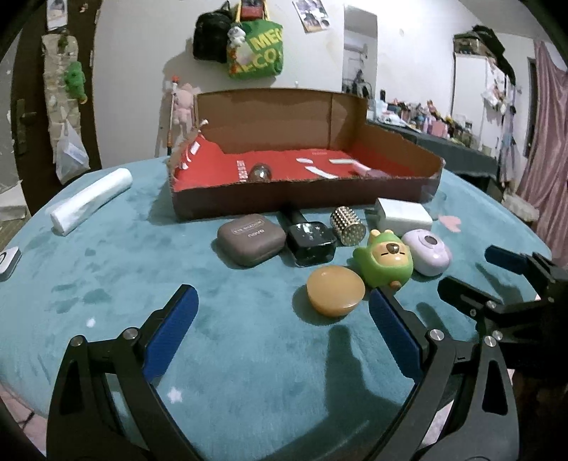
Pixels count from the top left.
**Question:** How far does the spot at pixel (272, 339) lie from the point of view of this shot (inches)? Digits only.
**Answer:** 4.6

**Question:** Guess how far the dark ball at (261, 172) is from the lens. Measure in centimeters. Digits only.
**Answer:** 26.6

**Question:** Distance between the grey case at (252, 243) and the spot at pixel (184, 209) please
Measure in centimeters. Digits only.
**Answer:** 9.2

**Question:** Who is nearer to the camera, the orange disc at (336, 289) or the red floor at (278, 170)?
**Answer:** orange disc

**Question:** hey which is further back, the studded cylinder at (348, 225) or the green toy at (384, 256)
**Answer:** studded cylinder

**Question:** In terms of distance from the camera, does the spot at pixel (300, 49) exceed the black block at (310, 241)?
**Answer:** Yep.

